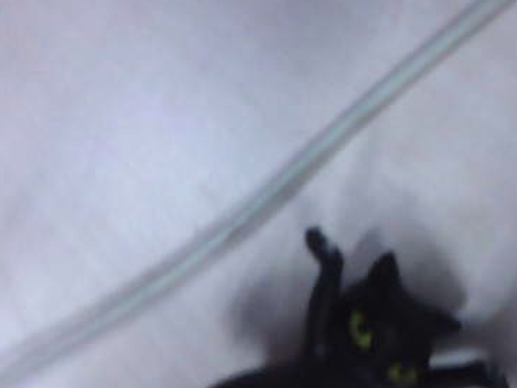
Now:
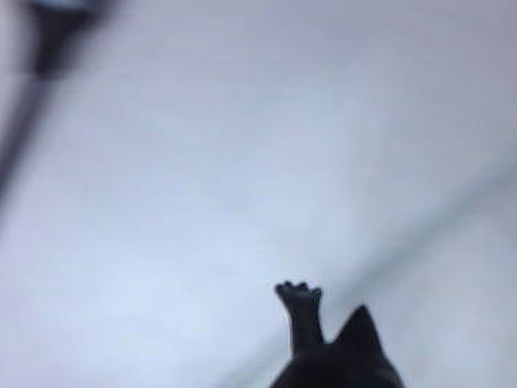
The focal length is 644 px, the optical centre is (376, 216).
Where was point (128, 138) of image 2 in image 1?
out of view
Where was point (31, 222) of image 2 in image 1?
out of view
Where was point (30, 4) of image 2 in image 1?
out of view
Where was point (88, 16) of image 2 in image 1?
out of view
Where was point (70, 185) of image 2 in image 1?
out of view
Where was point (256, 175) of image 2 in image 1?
out of view
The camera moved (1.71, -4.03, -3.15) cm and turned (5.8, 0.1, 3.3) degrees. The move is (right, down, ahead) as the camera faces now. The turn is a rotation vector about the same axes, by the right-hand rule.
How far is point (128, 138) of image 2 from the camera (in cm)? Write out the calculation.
Match in image 1: out of view, so can't triangulate
Estimated depth ≈ 16.3 cm
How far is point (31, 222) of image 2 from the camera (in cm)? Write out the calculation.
Match in image 1: out of view, so can't triangulate
Estimated depth ≈ 17.8 cm
